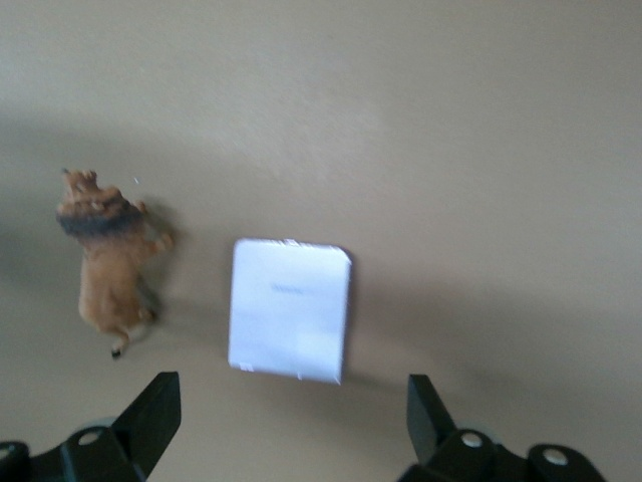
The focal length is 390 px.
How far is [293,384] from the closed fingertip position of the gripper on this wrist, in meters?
0.106

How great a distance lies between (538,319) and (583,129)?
11.7 cm

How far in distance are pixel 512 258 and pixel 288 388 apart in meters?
0.168

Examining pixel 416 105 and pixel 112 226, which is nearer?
pixel 112 226

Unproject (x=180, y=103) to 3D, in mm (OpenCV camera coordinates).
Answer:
(-96, -92, 257)

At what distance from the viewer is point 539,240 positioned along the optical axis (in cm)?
23.5

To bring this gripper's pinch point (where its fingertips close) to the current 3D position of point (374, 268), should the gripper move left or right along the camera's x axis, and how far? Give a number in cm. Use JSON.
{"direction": "right", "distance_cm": 4.4}

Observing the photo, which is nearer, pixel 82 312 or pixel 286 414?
pixel 82 312

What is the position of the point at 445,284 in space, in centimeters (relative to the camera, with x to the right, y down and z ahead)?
(7.7, 2.7, 24.4)

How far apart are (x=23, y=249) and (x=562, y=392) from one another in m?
0.381

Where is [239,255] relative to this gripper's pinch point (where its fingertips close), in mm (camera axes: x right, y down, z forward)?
(-42, -52, 80)

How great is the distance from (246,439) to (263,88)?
0.238 m

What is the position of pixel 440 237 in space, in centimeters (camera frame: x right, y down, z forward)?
(7.3, -0.3, 24.2)

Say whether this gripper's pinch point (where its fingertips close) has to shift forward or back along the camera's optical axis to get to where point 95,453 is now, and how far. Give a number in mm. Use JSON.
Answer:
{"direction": "back", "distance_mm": 64}

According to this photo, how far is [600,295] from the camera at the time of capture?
0.765 ft

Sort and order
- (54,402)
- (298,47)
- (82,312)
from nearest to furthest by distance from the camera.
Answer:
(82,312)
(298,47)
(54,402)

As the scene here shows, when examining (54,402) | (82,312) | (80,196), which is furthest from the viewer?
(54,402)

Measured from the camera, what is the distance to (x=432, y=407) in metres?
0.122

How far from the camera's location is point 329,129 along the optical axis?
0.807 ft

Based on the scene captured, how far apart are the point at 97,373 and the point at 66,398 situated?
34 mm

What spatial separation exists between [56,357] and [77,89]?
0.194 metres

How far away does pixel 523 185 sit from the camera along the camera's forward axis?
0.234 m

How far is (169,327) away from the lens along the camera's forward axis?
271 millimetres

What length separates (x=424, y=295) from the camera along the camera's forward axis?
9.71 inches

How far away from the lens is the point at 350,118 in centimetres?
24.4

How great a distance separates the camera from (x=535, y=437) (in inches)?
9.63

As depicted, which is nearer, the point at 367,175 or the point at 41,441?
the point at 367,175
